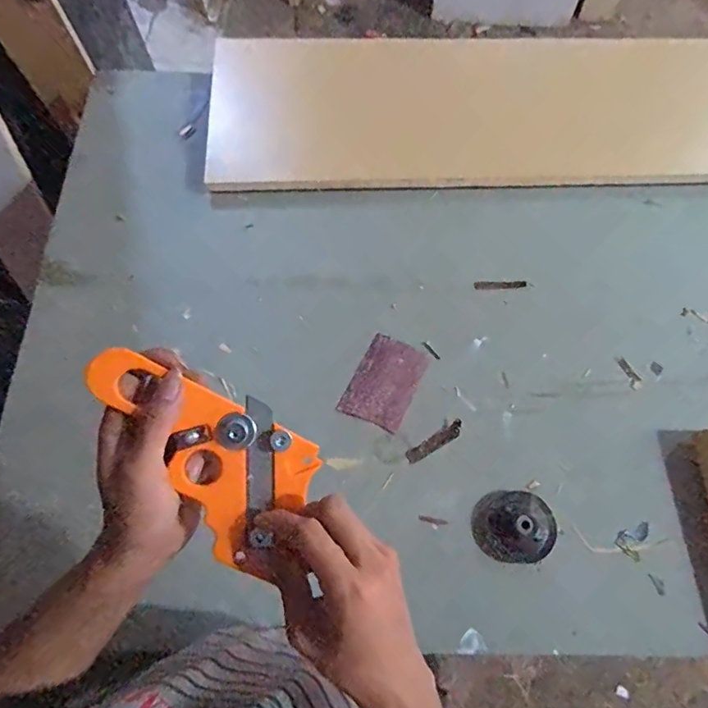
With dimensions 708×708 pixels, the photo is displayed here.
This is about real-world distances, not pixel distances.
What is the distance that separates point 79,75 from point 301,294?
0.856 metres

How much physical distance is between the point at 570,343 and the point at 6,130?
40.73 inches

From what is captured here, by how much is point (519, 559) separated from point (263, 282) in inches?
19.99

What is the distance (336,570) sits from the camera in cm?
27.8

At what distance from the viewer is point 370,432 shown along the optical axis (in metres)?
0.654

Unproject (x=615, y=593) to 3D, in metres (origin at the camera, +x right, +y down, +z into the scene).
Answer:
(0.310, 0.284, 0.571)

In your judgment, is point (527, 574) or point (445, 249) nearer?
point (527, 574)

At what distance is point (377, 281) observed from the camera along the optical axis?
74.4 centimetres

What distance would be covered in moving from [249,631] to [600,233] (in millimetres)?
700

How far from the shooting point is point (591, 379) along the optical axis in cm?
67.5

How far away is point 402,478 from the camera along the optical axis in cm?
63.1

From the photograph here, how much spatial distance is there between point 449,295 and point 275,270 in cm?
26.2

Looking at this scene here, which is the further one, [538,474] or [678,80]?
[678,80]

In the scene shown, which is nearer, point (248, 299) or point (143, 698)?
point (143, 698)

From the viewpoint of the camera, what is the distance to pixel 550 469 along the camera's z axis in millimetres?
633

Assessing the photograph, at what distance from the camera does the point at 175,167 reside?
0.820m

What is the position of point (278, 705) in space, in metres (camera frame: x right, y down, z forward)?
(-0.051, 0.237, 0.330)

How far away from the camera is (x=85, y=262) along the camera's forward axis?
761 mm

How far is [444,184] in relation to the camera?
31.73 inches

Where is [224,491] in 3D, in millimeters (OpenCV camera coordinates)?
(-83, 88, 320)

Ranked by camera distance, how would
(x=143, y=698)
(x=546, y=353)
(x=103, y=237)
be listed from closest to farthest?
1. (x=143, y=698)
2. (x=546, y=353)
3. (x=103, y=237)

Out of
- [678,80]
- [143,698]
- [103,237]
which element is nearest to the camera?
[143,698]

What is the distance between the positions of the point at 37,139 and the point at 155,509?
126.4 cm
